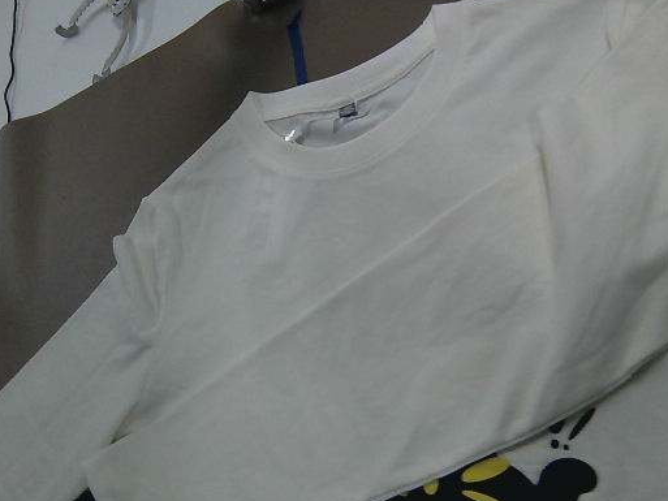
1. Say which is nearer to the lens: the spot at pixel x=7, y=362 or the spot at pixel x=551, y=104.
spot at pixel x=551, y=104
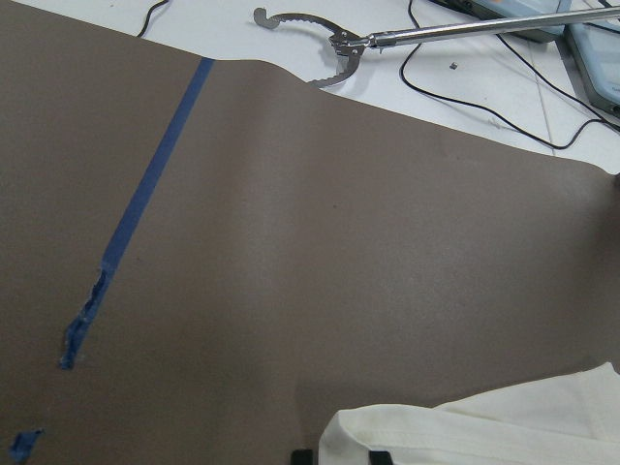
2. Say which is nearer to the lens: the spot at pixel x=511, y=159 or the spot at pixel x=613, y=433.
spot at pixel x=613, y=433
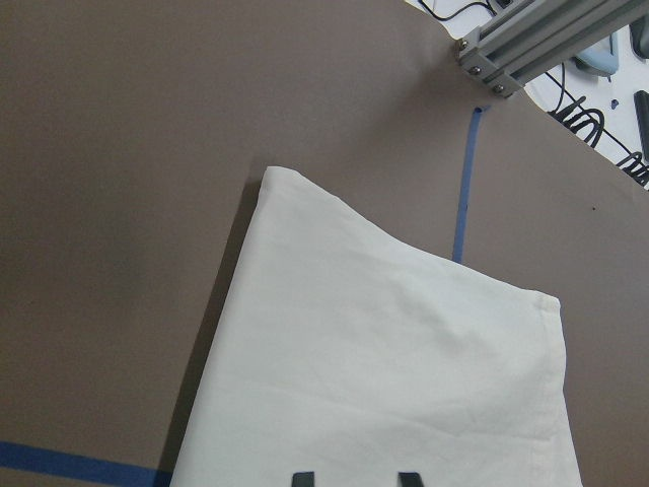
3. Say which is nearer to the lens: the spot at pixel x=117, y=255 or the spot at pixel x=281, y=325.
spot at pixel x=117, y=255
